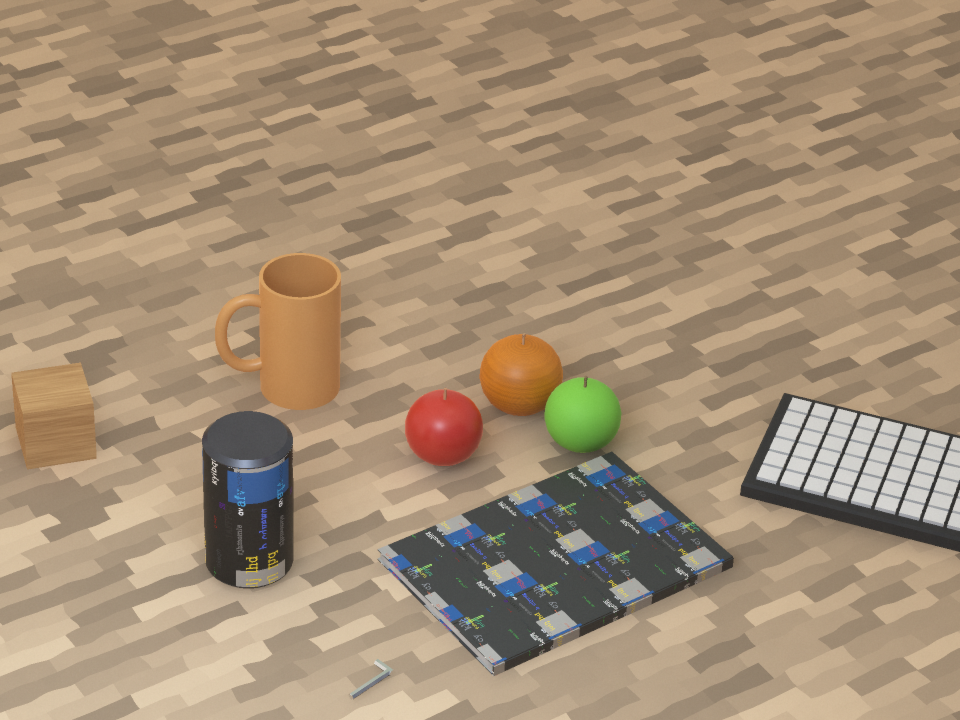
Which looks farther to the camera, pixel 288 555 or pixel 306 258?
pixel 306 258

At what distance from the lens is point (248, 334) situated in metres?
2.242

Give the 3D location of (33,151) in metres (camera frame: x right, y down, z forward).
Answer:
(-0.412, -0.192, 2.460)

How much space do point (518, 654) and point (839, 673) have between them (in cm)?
23.4

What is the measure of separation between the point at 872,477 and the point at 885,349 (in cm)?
20.0

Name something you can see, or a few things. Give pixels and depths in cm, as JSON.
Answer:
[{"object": "mug", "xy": [292, 331], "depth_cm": 211.5}, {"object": "book", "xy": [553, 561], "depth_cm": 200.6}]

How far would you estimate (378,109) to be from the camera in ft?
8.346

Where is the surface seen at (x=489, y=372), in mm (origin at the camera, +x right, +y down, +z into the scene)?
(8, 10, 2137)

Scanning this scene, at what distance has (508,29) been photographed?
105.46 inches

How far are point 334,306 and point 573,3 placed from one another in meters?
0.719

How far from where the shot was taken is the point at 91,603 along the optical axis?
6.441ft

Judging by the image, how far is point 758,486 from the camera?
208.3cm

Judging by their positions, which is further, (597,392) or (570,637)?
(597,392)

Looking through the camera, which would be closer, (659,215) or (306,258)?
(306,258)

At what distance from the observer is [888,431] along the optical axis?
7.025ft

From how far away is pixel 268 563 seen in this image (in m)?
1.969

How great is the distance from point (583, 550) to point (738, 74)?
2.498 feet

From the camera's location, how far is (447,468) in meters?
2.108
